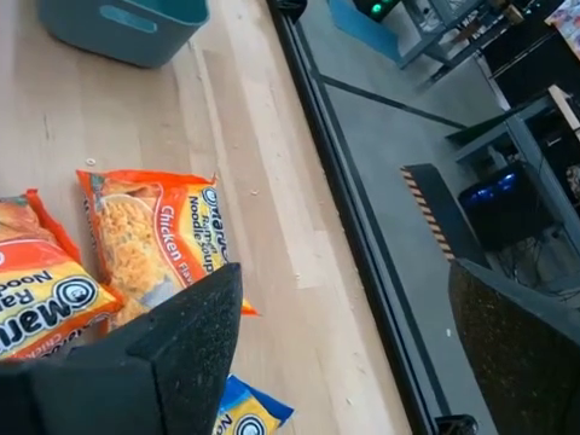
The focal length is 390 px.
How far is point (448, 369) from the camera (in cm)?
177.2
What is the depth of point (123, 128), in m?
0.358
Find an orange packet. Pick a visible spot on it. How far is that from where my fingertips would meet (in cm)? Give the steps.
Where the fingertips would meet: at (344, 284), depth ≈ 10.9 cm
Orange packet: at (157, 236), depth ≈ 27.6 cm
Forward = object depth - fingertip depth = 27.6 - 10.9 = 16.7 cm
Right of the fingertips ≈ -11.5 cm
Down from the fingertips ≈ -0.6 cm
Distance = √(forward² + right² + down²) = √(16.7² + (-11.5)² + (-0.6)²) = 20.3 cm
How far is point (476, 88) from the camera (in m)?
4.081
